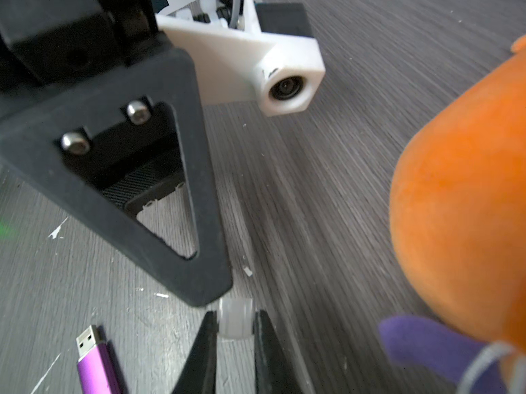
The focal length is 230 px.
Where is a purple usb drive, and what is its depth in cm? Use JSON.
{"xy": [96, 363], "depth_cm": 13.0}
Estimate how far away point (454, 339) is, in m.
0.064
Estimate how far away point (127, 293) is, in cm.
15.4
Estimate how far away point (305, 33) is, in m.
0.113
